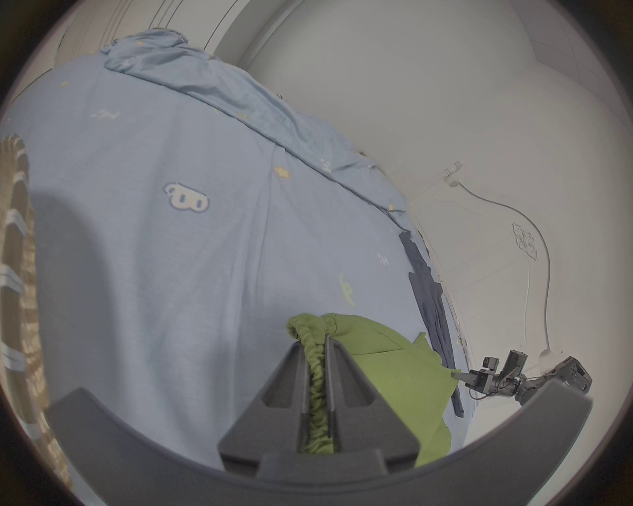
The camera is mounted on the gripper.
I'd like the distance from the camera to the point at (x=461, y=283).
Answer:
766 mm
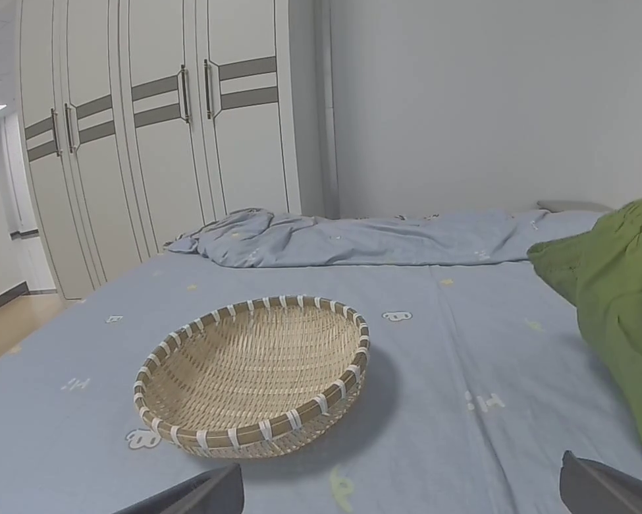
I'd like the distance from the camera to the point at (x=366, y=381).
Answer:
417 mm
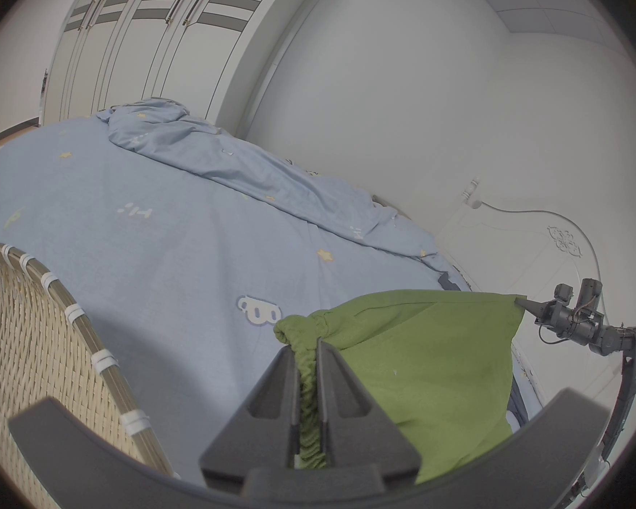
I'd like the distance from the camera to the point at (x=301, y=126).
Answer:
1171 mm
